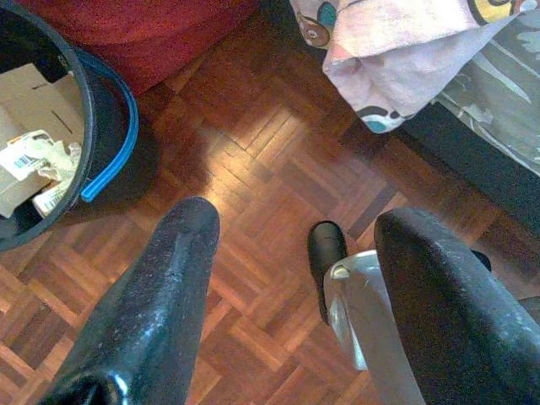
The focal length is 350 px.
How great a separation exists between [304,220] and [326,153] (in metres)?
0.14

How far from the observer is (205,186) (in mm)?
672

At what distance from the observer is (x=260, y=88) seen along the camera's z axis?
657mm

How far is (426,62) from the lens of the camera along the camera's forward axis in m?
0.27

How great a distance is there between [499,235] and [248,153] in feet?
1.65

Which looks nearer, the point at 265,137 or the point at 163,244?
the point at 163,244

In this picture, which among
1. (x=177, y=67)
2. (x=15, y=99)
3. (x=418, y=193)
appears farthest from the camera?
(x=418, y=193)

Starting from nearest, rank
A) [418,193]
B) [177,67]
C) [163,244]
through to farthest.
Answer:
[163,244] → [177,67] → [418,193]

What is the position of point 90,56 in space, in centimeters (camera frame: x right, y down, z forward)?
(-21.6, -17.5, 41.2)

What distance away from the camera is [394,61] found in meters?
0.28

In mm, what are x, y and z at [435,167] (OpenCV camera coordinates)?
(313, -63, 641)

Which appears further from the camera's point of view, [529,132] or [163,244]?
[529,132]

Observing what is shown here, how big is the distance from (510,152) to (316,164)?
0.32 m

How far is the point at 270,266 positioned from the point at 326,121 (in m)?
0.30

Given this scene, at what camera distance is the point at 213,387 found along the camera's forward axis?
0.68 metres

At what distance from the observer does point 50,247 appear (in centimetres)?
69.4

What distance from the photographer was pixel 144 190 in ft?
2.17

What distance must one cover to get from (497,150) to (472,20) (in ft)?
0.85

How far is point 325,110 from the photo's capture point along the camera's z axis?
65.3 centimetres

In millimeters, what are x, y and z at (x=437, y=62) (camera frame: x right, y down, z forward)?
(134, -110, 270)

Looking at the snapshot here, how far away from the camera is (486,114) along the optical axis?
385 millimetres

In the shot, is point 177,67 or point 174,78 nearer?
point 177,67

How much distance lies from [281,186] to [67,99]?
0.37 metres
